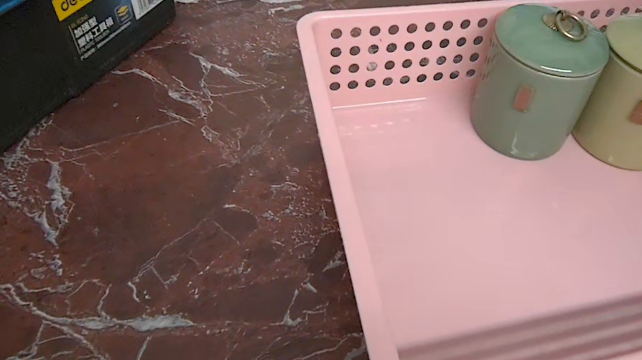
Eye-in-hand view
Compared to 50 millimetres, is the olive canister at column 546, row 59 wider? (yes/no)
Yes.
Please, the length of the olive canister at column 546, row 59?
107 millimetres.
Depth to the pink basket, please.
310 millimetres.
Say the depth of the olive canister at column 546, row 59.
323 millimetres.
